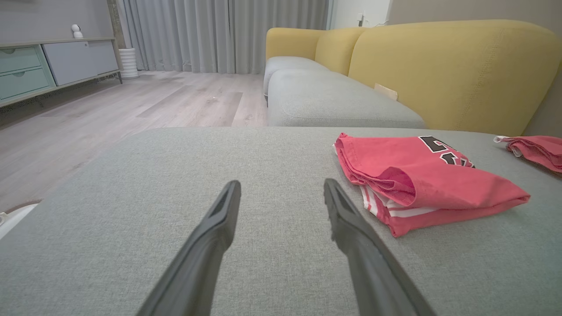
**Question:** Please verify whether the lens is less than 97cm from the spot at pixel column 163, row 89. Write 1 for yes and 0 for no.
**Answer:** 0

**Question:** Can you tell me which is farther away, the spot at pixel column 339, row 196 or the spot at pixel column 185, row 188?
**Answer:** spot at pixel column 185, row 188

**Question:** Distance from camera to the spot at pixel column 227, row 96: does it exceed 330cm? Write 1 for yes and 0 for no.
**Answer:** 0

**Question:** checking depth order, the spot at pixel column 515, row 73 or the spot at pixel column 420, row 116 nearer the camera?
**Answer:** spot at pixel column 515, row 73

